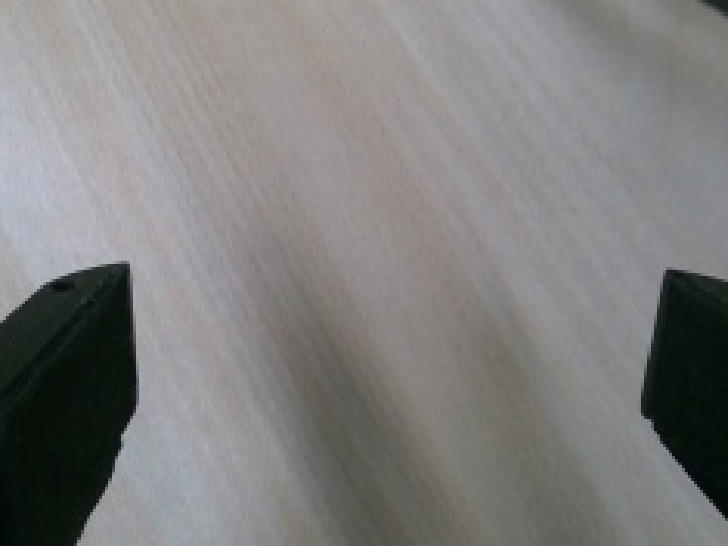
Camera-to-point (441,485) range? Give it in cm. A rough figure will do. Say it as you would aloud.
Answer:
thirteen centimetres
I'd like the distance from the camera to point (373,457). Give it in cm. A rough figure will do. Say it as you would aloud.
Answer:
thirteen centimetres
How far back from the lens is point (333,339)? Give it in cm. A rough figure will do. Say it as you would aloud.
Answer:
fourteen centimetres
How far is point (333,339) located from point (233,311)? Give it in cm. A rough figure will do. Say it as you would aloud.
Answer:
two centimetres
